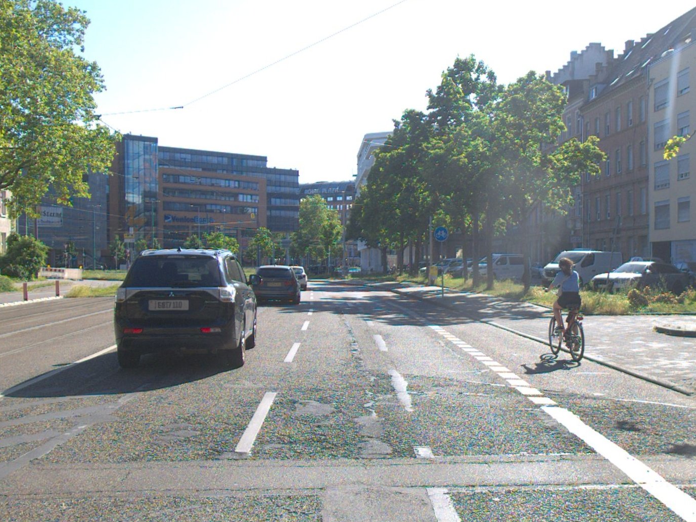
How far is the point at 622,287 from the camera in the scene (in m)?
29.7

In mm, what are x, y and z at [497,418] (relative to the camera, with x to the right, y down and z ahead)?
(1569, 1569, 8472)

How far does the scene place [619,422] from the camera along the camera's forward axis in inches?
327

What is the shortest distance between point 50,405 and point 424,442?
4303mm

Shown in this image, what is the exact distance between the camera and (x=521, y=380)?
1098cm

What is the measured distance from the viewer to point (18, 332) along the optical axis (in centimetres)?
1863

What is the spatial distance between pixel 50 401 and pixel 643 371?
8204 mm

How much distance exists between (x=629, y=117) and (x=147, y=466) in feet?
207

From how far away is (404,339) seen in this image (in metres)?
16.6

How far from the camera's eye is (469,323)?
21489mm

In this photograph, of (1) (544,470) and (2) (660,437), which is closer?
(1) (544,470)

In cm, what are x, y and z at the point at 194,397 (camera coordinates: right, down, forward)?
(-177, 151, 955)

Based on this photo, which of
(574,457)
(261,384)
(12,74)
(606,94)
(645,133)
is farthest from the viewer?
(606,94)

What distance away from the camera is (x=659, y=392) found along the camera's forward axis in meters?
10.2

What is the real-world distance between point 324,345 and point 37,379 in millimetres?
5486

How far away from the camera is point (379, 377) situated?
11.1 metres

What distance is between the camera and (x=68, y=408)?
9.03 m

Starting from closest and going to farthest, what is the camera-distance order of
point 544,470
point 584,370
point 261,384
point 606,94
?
point 544,470 → point 261,384 → point 584,370 → point 606,94

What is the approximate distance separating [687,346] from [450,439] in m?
9.53

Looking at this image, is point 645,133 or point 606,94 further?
point 606,94

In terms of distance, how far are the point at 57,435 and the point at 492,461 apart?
3.97m

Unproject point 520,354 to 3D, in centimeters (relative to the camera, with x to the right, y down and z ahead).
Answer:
(304, 157, 1420)

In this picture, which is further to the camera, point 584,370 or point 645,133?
point 645,133
